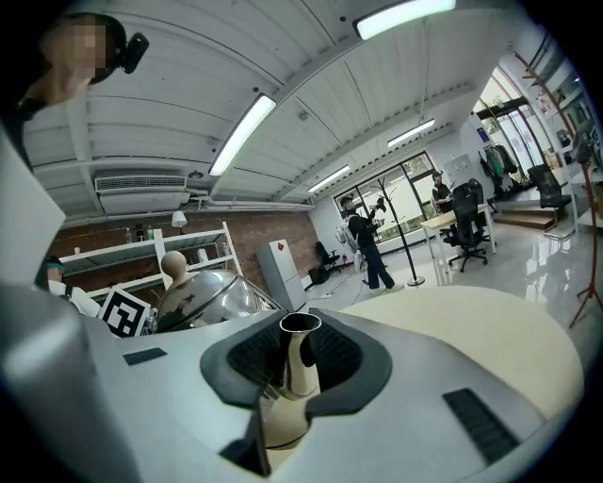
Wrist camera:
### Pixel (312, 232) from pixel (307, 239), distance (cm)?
50.6 cm.

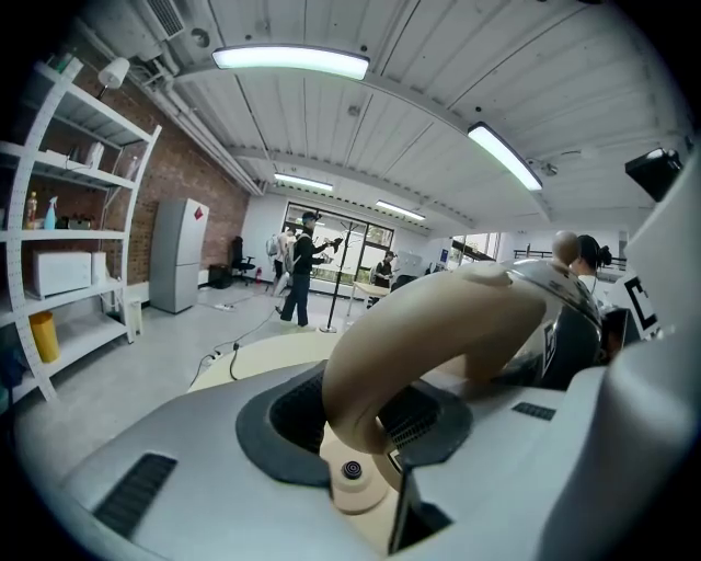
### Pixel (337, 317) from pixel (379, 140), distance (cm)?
322.4 cm.

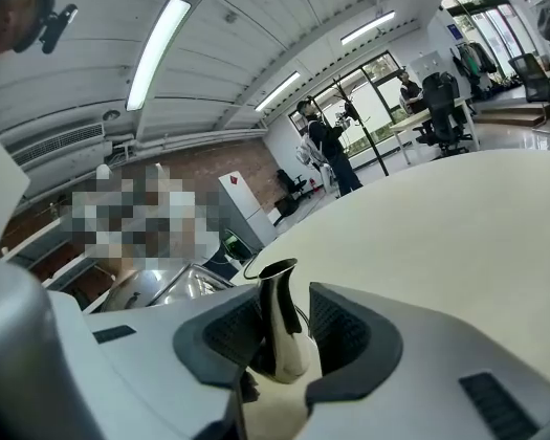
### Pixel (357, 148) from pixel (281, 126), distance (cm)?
247.8 cm.

